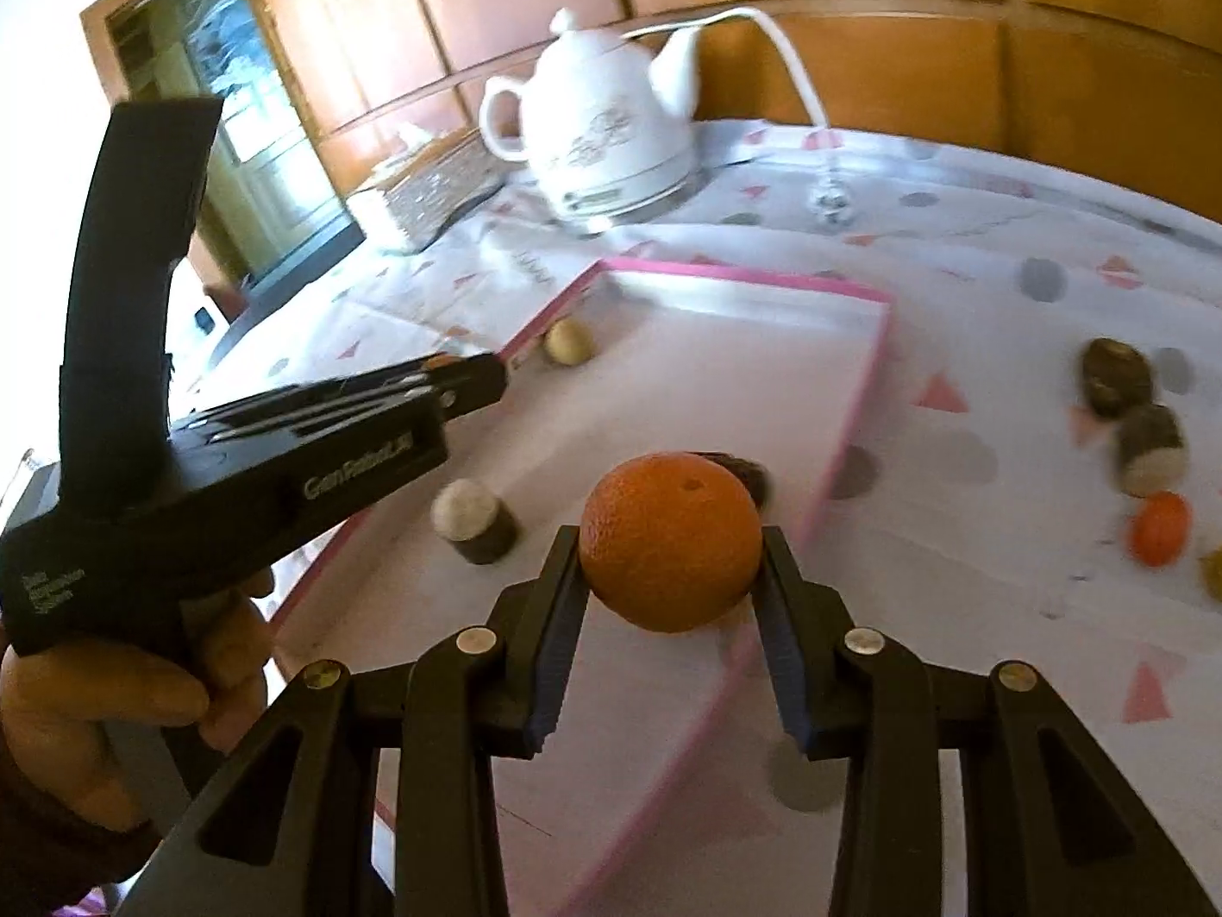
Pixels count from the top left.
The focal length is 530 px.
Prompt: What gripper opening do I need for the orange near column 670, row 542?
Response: Somewhere near 3.6 cm.

